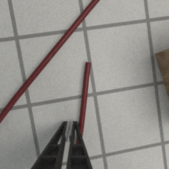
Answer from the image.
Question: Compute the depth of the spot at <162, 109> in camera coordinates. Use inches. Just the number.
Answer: 4.7

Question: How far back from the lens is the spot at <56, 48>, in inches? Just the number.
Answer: 4.2

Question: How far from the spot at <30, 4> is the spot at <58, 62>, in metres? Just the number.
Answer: 0.039

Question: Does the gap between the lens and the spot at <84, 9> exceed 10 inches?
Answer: No.

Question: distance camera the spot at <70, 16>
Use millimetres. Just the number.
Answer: 109

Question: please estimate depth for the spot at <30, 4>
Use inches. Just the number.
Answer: 4.2

